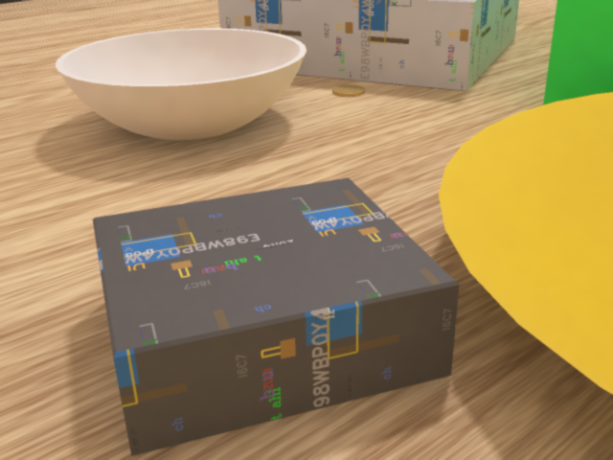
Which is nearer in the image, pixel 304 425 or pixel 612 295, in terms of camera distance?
pixel 304 425

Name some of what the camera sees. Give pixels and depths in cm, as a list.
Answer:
- coin (349, 90): 40.2 cm
- box (266, 310): 15.4 cm

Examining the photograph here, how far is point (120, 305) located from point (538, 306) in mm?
98

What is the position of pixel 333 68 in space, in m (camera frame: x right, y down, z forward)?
(0.017, -0.099, 0.429)

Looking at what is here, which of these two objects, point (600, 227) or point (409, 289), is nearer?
point (409, 289)

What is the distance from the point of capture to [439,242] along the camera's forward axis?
0.786 ft

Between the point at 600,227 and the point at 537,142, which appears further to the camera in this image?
the point at 537,142

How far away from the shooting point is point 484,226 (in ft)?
0.670

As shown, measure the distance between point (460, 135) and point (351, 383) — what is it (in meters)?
0.199

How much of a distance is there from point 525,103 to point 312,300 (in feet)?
0.869

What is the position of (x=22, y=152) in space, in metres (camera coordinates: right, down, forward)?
(-0.134, -0.036, 0.329)

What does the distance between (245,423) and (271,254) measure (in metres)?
0.042

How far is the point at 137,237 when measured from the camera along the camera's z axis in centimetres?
18.7

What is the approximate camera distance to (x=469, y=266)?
0.575 ft

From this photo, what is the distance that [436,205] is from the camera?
0.266 m

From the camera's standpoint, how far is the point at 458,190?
220 millimetres

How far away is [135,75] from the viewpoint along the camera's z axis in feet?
1.265

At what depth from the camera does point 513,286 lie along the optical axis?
0.566 feet
